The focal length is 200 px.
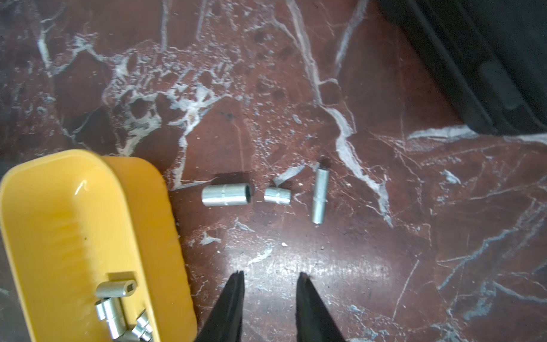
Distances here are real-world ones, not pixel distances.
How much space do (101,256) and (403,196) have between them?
0.36 meters

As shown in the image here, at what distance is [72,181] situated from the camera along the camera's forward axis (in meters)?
0.24

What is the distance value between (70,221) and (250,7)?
0.31m

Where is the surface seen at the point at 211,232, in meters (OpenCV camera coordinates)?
(-0.069, 0.063, 0.223)

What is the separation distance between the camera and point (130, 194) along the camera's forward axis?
16.6 cm

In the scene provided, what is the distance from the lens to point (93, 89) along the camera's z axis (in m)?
0.23

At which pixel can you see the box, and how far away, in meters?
(63, 224), 0.238 meters

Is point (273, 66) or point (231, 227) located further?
point (231, 227)

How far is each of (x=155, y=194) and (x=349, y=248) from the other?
0.20 m

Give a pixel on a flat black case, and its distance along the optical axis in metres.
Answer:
(482, 54), 0.113 metres

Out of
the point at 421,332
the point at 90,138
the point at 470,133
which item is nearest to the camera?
the point at 470,133

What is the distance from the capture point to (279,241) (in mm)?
208

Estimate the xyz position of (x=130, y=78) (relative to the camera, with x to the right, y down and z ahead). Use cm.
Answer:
(-16.1, -9.7, 22.1)

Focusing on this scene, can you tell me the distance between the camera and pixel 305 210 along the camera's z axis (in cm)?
19.9

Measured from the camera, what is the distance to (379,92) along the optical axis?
0.17m

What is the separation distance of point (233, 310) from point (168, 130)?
200 millimetres

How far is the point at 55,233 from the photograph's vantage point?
23.0 cm

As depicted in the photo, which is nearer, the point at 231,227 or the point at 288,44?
the point at 288,44

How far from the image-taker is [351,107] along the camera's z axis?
0.589 feet
